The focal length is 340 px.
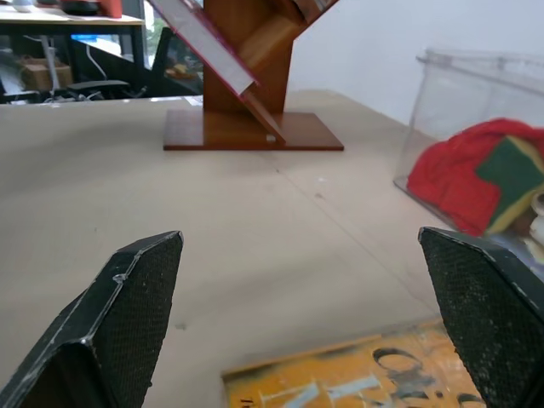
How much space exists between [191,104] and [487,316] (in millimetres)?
683

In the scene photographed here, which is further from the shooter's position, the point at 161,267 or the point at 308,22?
the point at 308,22

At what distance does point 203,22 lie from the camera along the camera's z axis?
0.396 meters

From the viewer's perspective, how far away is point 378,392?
8.02 inches

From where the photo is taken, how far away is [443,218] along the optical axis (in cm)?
41.2

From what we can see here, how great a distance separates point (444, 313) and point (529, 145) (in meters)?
0.326

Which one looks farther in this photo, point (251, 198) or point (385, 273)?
point (251, 198)

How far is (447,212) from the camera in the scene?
1.338ft

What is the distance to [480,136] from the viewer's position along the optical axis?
0.364m

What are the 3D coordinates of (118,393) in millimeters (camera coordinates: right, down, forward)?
(-29, 36, 62)

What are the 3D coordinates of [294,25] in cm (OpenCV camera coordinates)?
(3.1, -25.0, 46.9)

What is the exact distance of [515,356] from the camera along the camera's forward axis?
0.064m

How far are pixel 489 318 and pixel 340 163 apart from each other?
0.458 metres

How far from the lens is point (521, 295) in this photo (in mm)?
63

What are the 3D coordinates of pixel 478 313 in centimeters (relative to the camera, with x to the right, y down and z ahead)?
(4.6, 2.4, 7.4)

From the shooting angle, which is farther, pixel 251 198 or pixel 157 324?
pixel 251 198

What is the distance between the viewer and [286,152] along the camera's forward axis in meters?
0.529

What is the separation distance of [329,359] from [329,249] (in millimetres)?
137

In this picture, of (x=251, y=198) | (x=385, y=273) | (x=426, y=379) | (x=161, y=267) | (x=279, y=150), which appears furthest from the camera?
(x=279, y=150)

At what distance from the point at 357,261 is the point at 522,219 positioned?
0.571 ft

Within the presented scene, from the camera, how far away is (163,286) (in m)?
0.087

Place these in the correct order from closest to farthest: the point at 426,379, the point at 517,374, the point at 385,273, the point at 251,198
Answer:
1. the point at 517,374
2. the point at 426,379
3. the point at 385,273
4. the point at 251,198

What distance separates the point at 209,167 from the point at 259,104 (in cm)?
14.3
